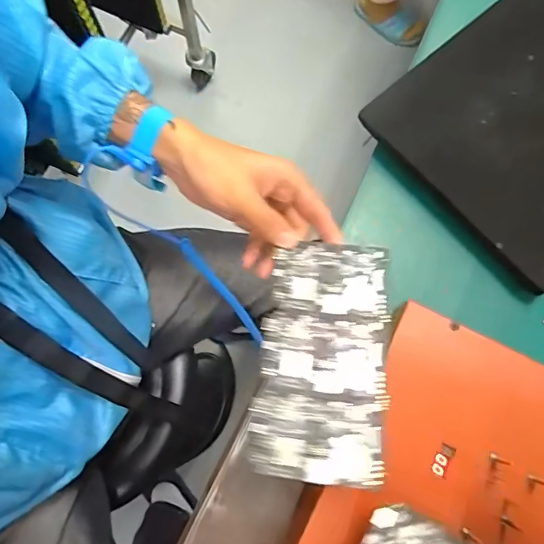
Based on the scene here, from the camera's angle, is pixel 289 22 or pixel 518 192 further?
pixel 289 22

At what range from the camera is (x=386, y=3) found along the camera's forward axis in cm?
133.0

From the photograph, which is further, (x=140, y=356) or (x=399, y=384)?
(x=140, y=356)

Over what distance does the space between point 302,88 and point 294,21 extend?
236 mm

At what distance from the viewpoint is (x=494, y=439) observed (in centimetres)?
33.9

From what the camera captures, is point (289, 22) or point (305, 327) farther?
point (289, 22)

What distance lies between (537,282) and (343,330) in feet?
0.755

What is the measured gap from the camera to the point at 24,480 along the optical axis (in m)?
0.410

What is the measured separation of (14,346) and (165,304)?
185 mm

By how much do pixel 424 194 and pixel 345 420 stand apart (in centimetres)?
26.7

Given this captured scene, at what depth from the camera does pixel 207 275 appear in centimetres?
55.5

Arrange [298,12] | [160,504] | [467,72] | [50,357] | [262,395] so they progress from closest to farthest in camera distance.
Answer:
[262,395]
[50,357]
[467,72]
[160,504]
[298,12]

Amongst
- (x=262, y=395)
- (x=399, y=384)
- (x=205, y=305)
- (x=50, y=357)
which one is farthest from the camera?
(x=205, y=305)

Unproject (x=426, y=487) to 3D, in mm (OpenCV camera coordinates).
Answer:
(112, 157, 332)

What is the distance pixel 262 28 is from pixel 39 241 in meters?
1.600

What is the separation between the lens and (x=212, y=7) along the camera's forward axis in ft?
5.968

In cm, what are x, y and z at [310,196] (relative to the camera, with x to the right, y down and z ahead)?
(3.0, -5.8, 35.3)

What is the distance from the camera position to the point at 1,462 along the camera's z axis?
0.391 m

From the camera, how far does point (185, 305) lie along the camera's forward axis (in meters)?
0.565

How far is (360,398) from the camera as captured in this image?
0.996 ft

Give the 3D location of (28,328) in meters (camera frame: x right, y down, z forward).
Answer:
(-0.212, 0.049, 0.396)

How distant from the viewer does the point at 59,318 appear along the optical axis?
44.1 cm

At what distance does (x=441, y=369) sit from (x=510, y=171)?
219 millimetres
